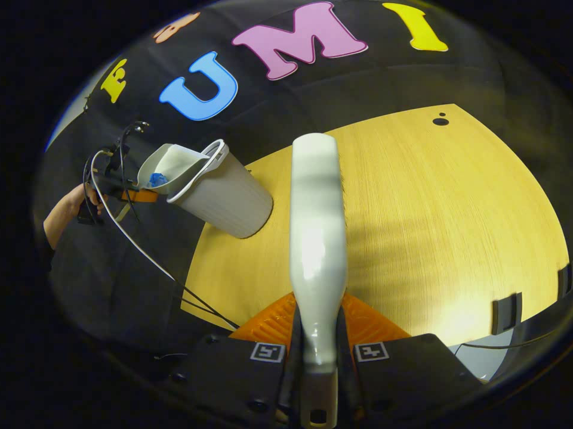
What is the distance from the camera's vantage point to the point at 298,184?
0.117m

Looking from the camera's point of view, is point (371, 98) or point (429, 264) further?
point (371, 98)

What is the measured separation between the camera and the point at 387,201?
34.9cm

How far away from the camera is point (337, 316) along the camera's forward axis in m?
0.094

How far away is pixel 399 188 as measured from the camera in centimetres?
34.8

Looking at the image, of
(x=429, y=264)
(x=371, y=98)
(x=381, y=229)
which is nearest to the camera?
(x=429, y=264)

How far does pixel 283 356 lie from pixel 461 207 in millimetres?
376

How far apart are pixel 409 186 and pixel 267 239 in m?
0.376

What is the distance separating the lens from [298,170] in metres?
0.121

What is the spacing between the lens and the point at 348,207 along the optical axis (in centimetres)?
39.7

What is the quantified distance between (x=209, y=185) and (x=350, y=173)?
1.125 ft

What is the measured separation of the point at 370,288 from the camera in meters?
0.272

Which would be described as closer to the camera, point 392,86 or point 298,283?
point 298,283

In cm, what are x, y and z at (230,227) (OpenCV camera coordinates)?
(-15.6, 3.9, 50.8)

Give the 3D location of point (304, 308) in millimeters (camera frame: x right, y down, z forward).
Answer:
(9, 61, 95)

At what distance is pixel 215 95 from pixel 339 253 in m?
0.754

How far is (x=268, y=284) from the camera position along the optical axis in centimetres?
40.7
